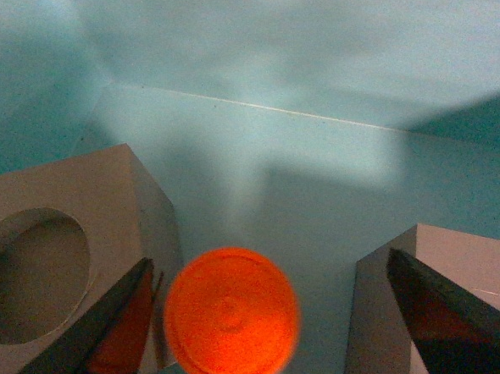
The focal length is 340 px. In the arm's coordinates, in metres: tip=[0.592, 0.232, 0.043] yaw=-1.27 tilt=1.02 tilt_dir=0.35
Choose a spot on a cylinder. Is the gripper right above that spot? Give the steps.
Cylinder: pixel (230, 311)
Where the gripper would land: (255, 274)
Gap right in the image: about -0.008 m
Gap up in the image: about -0.012 m
Image right, in the arm's axes = (cos(yaw), sin(yaw)) = (cos(-1.27), sin(-1.27)) = (0.296, -0.955)
Image up, in the arm's axes = (-sin(yaw), cos(yaw)) = (0.955, 0.296)
Move = gap right * image right + gap up * image up = -0.008 * (0.296, -0.955) + (-0.012) * (0.955, 0.296) = (-0.014, 0.004) m
New position = tip + move = (0.592, 0.232) + (-0.014, 0.004) = (0.578, 0.236) m
Length of the move = sqrt((-0.014)^2 + 0.004^2) = 0.015 m
Lined up (within 0.02 m)? 0.015 < 0.02, so yes
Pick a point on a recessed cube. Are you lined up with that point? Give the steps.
Recessed cube: pixel (43, 250)
Where the gripper would land: (255, 274)
Gap right in the image: about -0.086 m
Gap up in the image: about 0.012 m
Image right, in the arm's axes = (cos(yaw), sin(yaw)) = (cos(-1.27), sin(-1.27)) = (0.296, -0.955)
Image up, in the arm's axes = (-sin(yaw), cos(yaw)) = (0.955, 0.296)
Move = gap right * image right + gap up * image up = -0.086 * (0.296, -0.955) + 0.012 * (0.955, 0.296) = (-0.014, 0.086) m
New position = tip + move = (0.592, 0.232) + (-0.014, 0.086) = (0.578, 0.318) m
Length of the move = sqrt((-0.014)^2 + 0.086^2) = 0.087 m
Lined up (within 0.02 m)? 0.087 >= 0.02, so no
